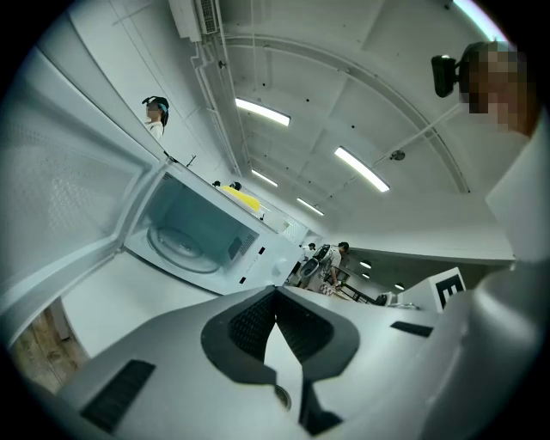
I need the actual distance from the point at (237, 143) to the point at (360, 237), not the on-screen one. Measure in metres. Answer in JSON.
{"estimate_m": 5.30}
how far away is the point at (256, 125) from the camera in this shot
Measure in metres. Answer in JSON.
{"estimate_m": 3.30}
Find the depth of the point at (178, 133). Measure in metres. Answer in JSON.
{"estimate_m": 2.27}
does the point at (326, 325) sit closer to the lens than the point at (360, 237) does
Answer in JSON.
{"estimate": true}
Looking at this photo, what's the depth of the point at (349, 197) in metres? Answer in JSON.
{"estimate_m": 3.92}
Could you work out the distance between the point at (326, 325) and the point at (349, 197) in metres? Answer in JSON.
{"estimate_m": 4.63}
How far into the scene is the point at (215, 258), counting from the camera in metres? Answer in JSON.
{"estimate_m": 0.45}
